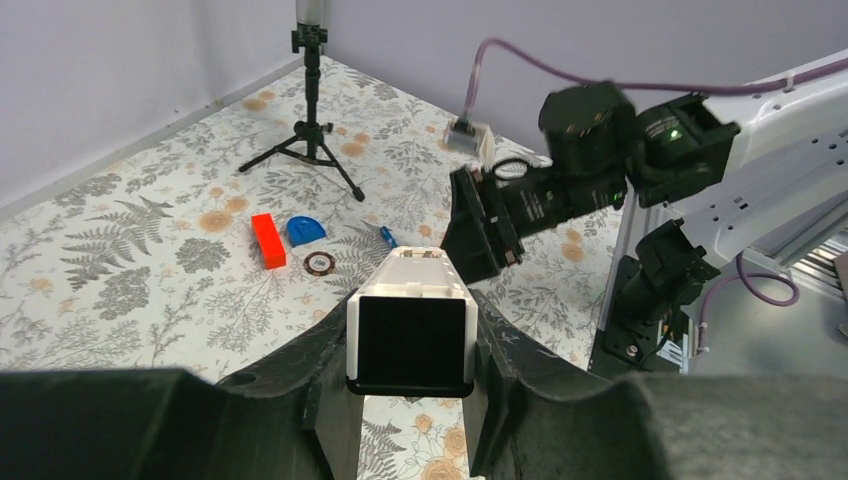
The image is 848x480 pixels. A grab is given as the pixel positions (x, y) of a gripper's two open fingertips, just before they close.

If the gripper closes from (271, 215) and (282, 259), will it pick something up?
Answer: No

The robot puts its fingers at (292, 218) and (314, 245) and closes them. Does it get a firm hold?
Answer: Yes

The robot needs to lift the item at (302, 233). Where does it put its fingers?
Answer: [[294, 212], [306, 255]]

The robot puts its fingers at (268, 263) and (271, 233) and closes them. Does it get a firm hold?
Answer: No

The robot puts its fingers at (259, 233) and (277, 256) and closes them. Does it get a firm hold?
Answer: No

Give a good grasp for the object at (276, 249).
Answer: [[250, 249], [285, 240]]

